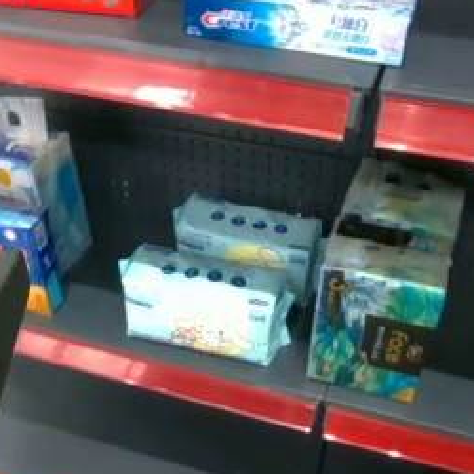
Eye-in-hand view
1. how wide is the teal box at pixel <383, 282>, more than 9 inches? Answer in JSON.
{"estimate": false}
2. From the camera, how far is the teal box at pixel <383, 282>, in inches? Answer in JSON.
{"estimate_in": 25.7}
